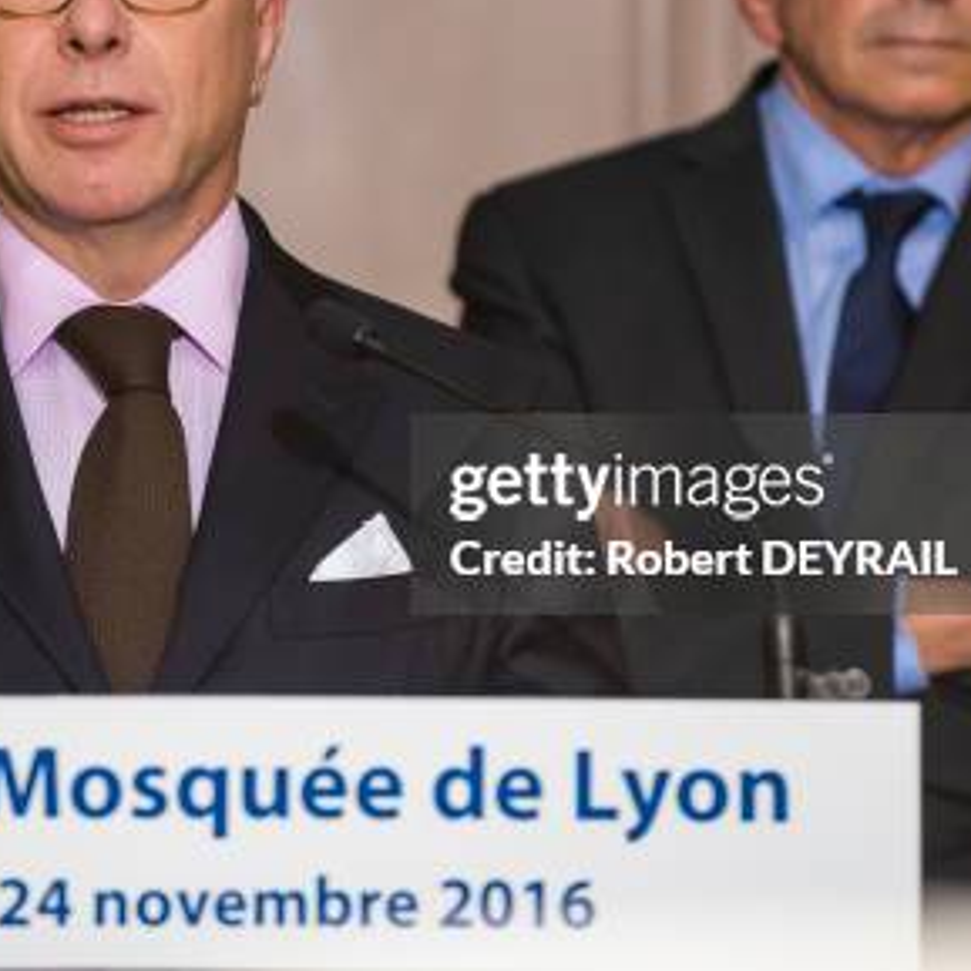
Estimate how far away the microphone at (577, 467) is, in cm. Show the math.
Edge pixels: (276, 431), (809, 631)
True size across the line of sight ≈ 24.3 cm
Size in the image = √((809 − 276)² + (631 − 431)²) = 569 px
Focal length ≈ 8850 px
Depth = focal length × true size ÷ size in the image = 8850 × 24.3 ÷ 569 = 378.0 cm
